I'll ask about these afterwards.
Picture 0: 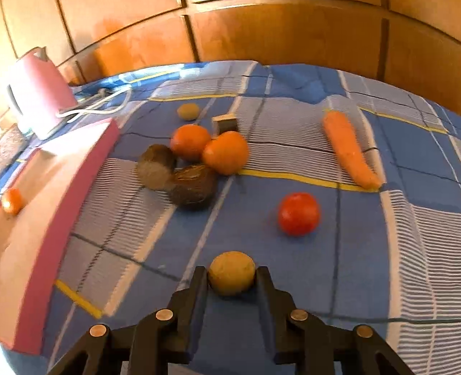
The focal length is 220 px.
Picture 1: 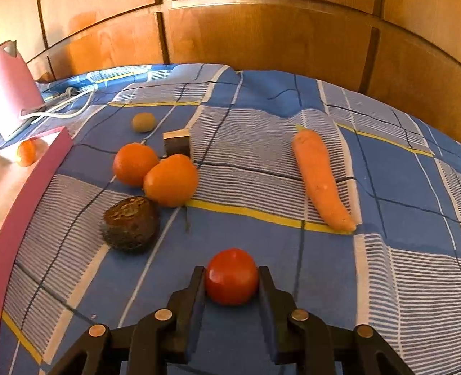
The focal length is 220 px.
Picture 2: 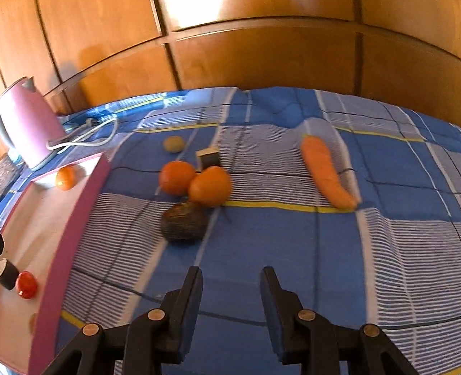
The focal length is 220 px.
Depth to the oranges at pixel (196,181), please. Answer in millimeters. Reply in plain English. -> The oranges at pixel (196,181) sit 205 mm from the camera.
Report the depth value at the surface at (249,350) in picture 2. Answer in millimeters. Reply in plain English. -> Seen from the camera, the surface at (249,350) in picture 2 lies at a depth of 111 mm.
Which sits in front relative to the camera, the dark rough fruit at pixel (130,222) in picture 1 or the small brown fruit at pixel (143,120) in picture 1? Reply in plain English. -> In the comparison between the dark rough fruit at pixel (130,222) in picture 1 and the small brown fruit at pixel (143,120) in picture 1, the closer to the camera is the dark rough fruit.
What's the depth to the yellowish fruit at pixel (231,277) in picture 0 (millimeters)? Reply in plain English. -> Relative to the camera, the yellowish fruit at pixel (231,277) in picture 0 sits at a depth of 108 mm.
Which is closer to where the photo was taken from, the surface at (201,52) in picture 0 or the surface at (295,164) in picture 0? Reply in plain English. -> Of the two, the surface at (201,52) in picture 0 and the surface at (295,164) in picture 0, the one nearest the camera is the surface at (295,164) in picture 0.
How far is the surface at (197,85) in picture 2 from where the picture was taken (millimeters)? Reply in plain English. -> Seen from the camera, the surface at (197,85) in picture 2 lies at a depth of 463 mm.
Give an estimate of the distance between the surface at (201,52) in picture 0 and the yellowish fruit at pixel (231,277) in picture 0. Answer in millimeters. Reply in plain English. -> Measured point to point, the surface at (201,52) in picture 0 and the yellowish fruit at pixel (231,277) in picture 0 are 478 mm apart.
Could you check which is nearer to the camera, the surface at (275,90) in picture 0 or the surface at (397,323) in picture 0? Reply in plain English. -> Between the surface at (275,90) in picture 0 and the surface at (397,323) in picture 0, the one more in the foreground is the surface at (397,323) in picture 0.
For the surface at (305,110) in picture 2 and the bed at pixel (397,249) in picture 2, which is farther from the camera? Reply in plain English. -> In terms of distance to the camera, between the surface at (305,110) in picture 2 and the bed at pixel (397,249) in picture 2 the larger belongs to the surface at (305,110) in picture 2.
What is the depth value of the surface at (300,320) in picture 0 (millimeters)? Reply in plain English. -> The surface at (300,320) in picture 0 sits 66 mm from the camera.
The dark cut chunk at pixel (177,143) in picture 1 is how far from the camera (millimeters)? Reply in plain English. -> The range from the camera to the dark cut chunk at pixel (177,143) in picture 1 is 180 mm.
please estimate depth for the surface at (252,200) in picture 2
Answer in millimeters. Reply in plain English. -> The surface at (252,200) in picture 2 appears at a camera distance of 216 mm.
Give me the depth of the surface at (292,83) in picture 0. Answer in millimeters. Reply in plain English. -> The camera depth at the surface at (292,83) in picture 0 is 318 mm.
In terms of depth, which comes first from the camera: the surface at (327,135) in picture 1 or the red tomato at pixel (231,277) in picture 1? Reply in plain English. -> Of the red tomato at pixel (231,277) in picture 1 and the surface at (327,135) in picture 1, the one nearer the lens is the red tomato at pixel (231,277) in picture 1.
